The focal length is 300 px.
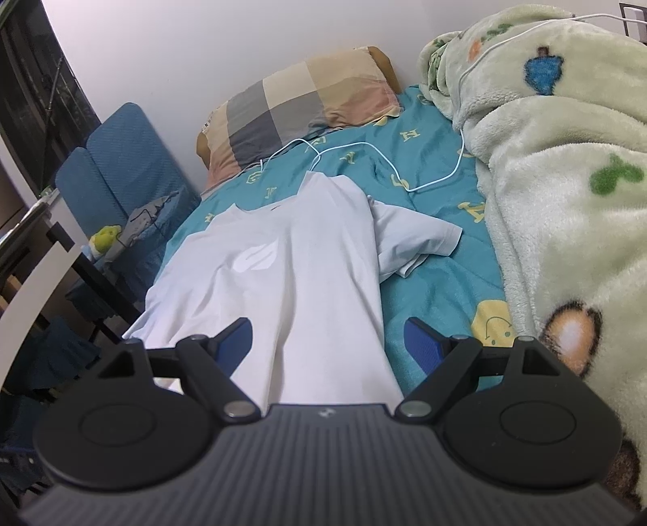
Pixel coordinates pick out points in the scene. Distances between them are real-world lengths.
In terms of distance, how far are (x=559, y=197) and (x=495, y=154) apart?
12.0 cm

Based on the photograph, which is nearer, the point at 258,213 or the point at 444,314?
the point at 444,314

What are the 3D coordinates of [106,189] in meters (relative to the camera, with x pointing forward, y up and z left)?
(1.169, 0.304, 1.096)

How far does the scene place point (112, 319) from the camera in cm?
132.3

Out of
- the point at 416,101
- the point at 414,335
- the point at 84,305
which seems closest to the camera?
the point at 414,335

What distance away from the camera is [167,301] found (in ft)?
1.628

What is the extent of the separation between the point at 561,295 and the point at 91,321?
1.698m

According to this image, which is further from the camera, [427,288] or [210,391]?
[427,288]

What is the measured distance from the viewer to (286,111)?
92.1cm

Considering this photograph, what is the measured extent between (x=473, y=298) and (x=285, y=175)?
1.787 feet

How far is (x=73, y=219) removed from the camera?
1269 mm

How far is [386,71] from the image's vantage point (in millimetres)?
971

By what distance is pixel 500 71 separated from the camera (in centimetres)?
25.5

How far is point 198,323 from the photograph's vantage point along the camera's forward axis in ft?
1.360

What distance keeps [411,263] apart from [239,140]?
826mm

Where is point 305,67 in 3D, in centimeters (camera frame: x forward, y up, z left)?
(93.7, 66.1, 8.5)

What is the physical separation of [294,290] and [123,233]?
1.050 metres

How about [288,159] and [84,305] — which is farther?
[84,305]

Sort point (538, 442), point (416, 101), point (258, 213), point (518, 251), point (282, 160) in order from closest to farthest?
point (538, 442), point (518, 251), point (258, 213), point (416, 101), point (282, 160)

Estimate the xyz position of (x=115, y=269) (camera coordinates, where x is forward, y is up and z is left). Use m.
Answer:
(0.977, -0.071, 0.848)

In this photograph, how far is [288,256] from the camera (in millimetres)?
426

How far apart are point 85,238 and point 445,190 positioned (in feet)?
5.908

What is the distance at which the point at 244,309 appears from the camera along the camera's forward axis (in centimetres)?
39.3
